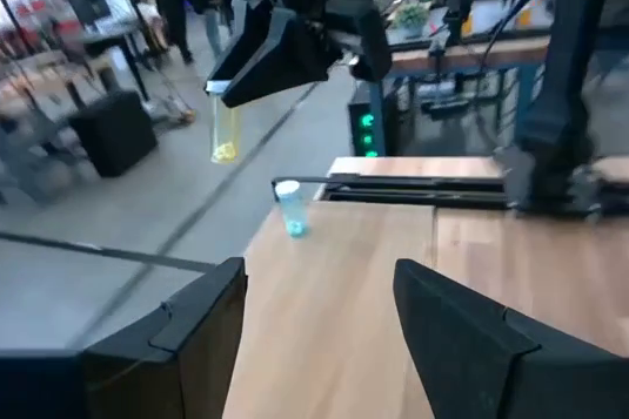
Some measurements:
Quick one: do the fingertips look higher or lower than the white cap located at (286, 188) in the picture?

lower

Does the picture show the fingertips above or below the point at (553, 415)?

above

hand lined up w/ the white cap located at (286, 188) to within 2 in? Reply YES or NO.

NO

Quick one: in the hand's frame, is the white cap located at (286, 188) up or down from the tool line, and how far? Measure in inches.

down by 2.4 in

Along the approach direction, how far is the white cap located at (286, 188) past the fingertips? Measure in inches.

11.8 in

